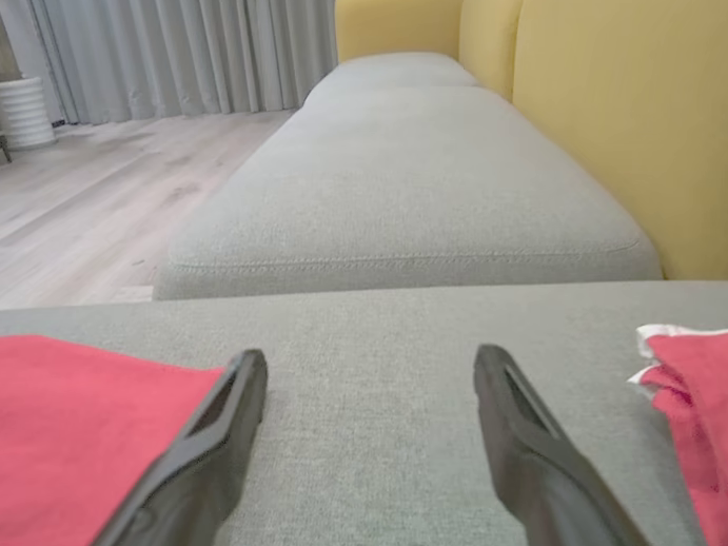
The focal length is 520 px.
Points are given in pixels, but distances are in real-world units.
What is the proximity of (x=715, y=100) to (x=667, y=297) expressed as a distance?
0.816 ft

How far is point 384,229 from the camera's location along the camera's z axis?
55.5cm

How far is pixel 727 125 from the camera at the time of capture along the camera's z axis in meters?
0.477

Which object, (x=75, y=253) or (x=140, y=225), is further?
(x=140, y=225)

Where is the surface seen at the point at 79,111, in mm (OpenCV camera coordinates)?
(-1943, -1100, 3622)

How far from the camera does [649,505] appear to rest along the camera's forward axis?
19.0cm

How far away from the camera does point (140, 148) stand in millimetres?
2772

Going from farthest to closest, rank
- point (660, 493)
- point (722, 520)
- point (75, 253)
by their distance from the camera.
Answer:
point (75, 253)
point (660, 493)
point (722, 520)

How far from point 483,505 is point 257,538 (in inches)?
3.39

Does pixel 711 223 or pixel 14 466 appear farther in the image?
pixel 711 223

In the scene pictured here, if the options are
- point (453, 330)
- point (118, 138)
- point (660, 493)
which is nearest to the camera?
point (660, 493)

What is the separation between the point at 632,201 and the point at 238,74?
3293mm

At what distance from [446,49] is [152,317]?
8.099 ft

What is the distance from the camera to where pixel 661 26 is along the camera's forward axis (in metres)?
0.605

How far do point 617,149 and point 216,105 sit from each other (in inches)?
130.47

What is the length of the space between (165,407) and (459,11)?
2.604m

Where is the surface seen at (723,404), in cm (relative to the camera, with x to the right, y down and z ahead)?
(13.2, 4.8, 18.5)

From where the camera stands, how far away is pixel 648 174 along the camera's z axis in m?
0.610

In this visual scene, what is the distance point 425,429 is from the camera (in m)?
0.231

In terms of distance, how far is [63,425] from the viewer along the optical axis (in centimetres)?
20.0

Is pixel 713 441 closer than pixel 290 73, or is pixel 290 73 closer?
pixel 713 441

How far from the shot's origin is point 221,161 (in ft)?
7.716

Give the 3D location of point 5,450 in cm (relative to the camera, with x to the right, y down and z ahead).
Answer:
(-13.7, 6.8, 19.0)
